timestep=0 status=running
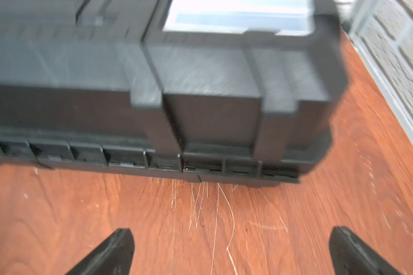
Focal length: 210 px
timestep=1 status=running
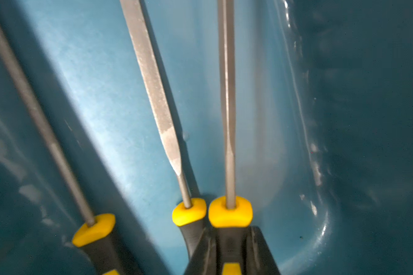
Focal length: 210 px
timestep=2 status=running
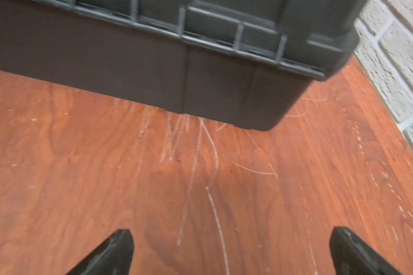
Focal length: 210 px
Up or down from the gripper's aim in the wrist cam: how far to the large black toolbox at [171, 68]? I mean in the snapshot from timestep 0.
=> up: 61 millimeters
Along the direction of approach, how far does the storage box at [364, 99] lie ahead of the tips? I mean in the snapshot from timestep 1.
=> 18 millimeters
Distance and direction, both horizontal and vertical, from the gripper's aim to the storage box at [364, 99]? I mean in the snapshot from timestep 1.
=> right: 52 millimeters and up: 58 millimeters
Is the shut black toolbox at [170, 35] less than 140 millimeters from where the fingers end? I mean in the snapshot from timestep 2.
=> yes
